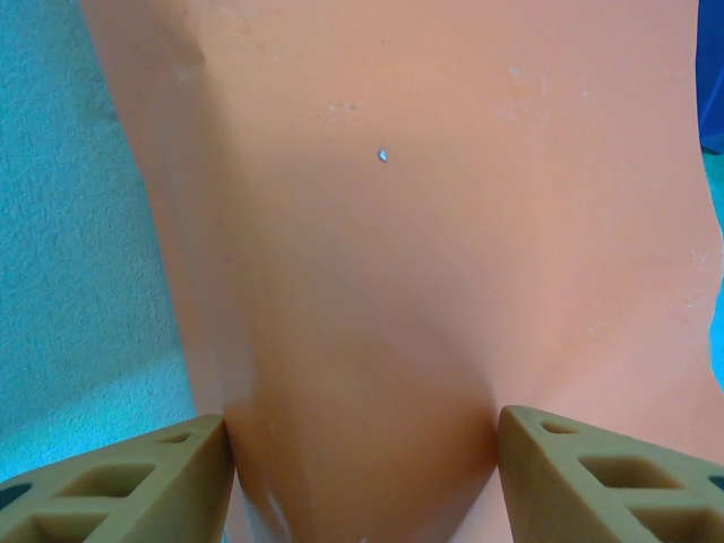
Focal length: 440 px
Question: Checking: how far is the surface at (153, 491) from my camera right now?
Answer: Approximately 0.06 m

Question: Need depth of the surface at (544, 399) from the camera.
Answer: Approximately 0.10 m

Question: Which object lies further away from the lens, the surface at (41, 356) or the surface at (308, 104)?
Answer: The surface at (41, 356)

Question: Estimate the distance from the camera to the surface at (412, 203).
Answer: Approximately 0.08 m

